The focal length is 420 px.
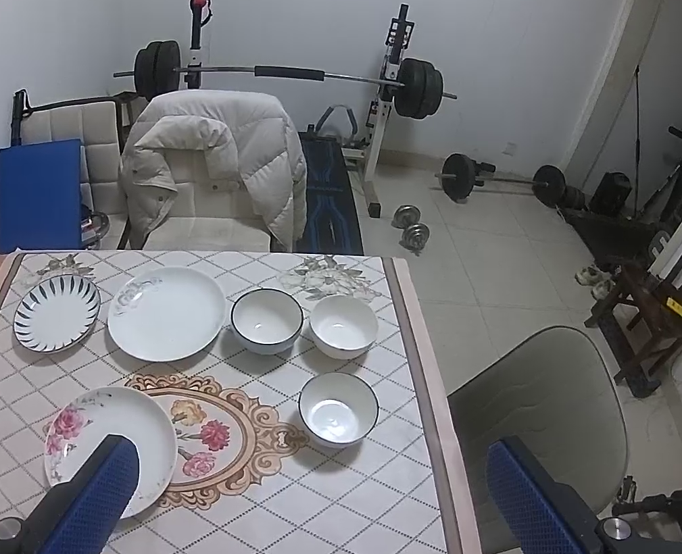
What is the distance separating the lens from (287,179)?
4.080 feet

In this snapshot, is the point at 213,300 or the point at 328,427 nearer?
the point at 328,427

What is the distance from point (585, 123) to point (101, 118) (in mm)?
2834

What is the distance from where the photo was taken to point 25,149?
99.0 cm

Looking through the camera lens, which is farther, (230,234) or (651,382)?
(651,382)

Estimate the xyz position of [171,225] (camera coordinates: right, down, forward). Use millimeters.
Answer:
(-552, -179, 1285)

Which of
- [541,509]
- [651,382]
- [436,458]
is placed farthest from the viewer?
[651,382]

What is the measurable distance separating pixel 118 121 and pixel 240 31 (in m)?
1.146

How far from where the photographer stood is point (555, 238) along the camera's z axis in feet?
8.047

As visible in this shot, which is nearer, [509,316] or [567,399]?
[567,399]

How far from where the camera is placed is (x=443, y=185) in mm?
2548

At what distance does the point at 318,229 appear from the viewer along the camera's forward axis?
1.796 m

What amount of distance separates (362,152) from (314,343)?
1912mm

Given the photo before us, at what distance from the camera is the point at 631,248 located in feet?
8.367

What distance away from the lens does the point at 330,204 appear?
193.7cm

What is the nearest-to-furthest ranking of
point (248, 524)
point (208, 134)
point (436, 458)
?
point (248, 524) → point (436, 458) → point (208, 134)

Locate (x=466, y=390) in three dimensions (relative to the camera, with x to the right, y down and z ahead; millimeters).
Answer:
(283, 249, 880)

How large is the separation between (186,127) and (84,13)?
3.362 feet

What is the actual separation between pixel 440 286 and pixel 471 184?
813mm

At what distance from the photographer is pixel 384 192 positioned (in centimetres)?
239.6

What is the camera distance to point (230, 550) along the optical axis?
43.6 cm

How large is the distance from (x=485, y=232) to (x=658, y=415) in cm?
143.3

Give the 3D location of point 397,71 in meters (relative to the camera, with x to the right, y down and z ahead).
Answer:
(0.298, -1.041, 1.920)
